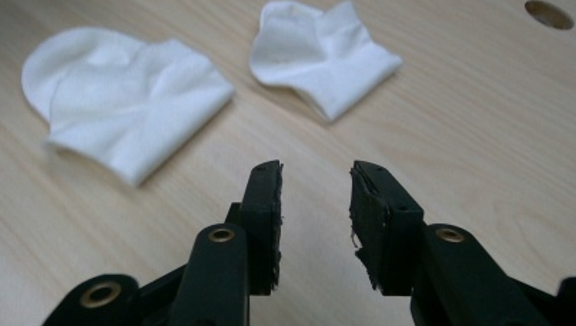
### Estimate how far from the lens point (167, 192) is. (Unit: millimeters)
about 157 millimeters

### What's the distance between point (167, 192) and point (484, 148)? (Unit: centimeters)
about 20 centimeters

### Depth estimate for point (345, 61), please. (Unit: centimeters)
about 21 centimeters

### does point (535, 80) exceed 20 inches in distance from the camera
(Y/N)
N

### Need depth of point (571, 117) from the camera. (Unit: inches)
about 9 inches

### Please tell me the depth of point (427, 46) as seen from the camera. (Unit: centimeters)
about 25 centimeters

